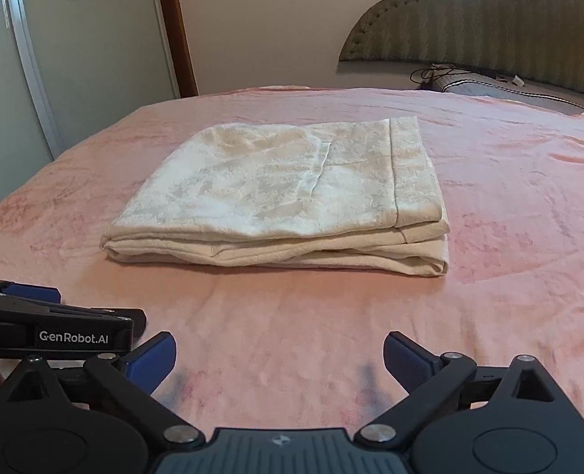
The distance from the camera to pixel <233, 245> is 21.9cm.
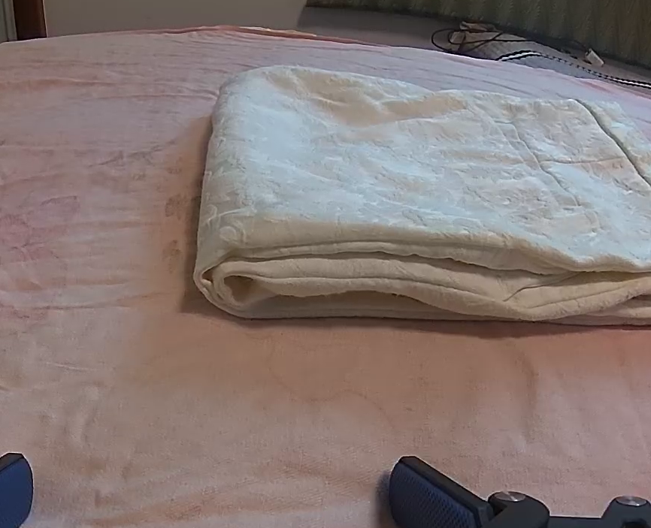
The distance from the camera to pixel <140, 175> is 26.3cm.
